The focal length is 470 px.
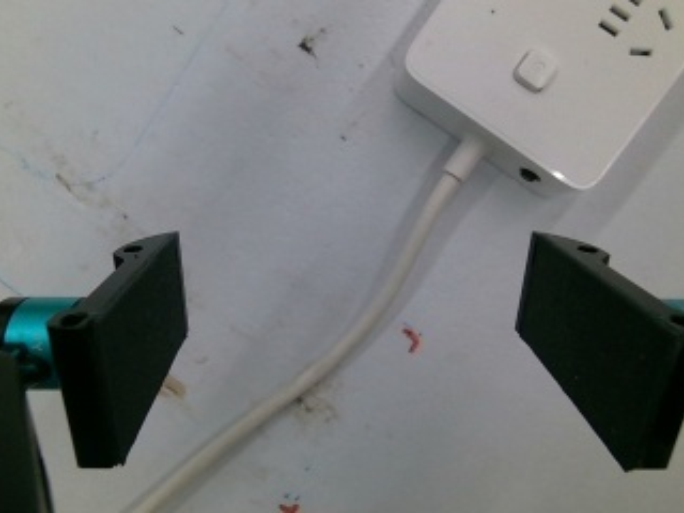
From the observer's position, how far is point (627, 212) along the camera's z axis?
0.203 m

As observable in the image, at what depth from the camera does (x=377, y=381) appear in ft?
0.681

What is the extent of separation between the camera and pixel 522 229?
0.669 ft

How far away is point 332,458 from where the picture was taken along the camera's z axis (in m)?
0.209

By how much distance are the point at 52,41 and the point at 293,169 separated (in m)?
0.125

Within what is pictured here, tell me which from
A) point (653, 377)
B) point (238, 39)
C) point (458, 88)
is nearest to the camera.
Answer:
point (653, 377)

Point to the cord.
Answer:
[355, 334]

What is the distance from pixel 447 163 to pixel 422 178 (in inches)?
0.66

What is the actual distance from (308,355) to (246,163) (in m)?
0.090

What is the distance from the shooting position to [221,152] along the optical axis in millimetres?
203

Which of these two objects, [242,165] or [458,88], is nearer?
[458,88]

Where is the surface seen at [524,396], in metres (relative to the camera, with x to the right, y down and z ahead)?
(0.080, 0.061, 0.208)

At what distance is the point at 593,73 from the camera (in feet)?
0.564

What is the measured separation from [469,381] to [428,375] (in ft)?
0.059

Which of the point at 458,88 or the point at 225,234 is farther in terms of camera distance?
the point at 225,234

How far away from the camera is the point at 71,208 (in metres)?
0.205

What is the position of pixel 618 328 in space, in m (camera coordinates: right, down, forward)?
(0.047, 0.012, 0.082)

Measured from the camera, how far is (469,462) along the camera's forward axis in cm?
20.9
